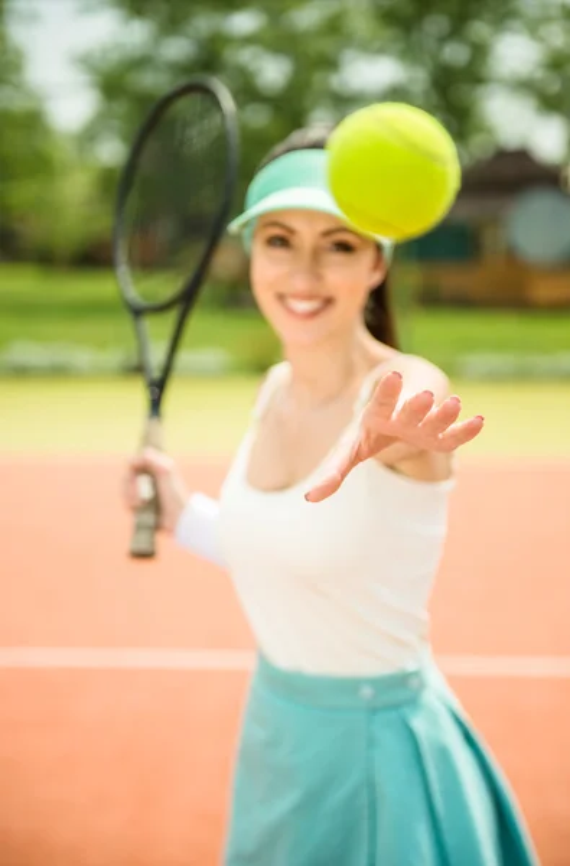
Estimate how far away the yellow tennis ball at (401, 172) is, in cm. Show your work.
Edge pixels: (394, 102), (394, 242)
Actual size: about 22.8 cm
Size in pixels = 242 - 102 = 140 px
Focal length: about 1080 px
Depth = focal length * actual size / size in pixels = 1080 * 22.8 / 140 = 175.9 cm
